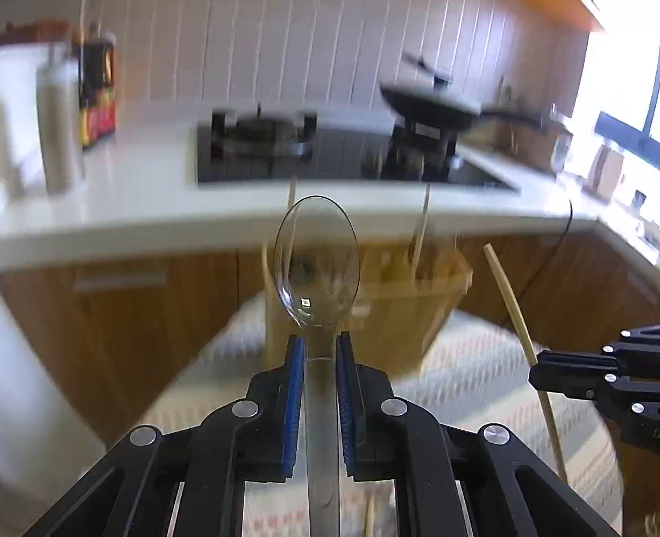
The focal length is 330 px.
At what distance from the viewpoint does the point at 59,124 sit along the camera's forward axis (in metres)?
0.31

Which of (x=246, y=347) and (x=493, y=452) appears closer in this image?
(x=493, y=452)

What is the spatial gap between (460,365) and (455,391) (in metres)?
0.04

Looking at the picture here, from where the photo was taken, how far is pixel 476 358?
403 millimetres

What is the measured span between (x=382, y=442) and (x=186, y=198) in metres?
0.41

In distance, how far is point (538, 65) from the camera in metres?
1.04

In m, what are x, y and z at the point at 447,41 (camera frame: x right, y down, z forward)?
(0.406, -0.772, 0.887)

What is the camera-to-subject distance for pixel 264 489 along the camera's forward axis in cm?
24.7

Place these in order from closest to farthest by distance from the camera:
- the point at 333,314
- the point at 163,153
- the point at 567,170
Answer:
the point at 333,314
the point at 163,153
the point at 567,170

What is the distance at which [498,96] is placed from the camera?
42.77 inches

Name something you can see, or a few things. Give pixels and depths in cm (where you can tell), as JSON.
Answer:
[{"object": "black hob", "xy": [322, 154], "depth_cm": 62.1}, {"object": "striped mat", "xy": [473, 381], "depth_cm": 37.6}, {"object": "pan", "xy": [435, 109], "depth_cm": 64.3}, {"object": "white counter", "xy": [150, 197], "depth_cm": 39.3}, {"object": "clear plastic spoon", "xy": [317, 262]}]

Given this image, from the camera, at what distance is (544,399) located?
146 millimetres

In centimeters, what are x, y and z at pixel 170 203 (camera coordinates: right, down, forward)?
(-20.6, -8.3, 38.7)

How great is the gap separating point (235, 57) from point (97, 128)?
41.2 centimetres

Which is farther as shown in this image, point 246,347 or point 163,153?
point 163,153

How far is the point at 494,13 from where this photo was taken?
849mm

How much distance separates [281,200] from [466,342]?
0.32 meters

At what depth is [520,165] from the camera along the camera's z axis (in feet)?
3.25
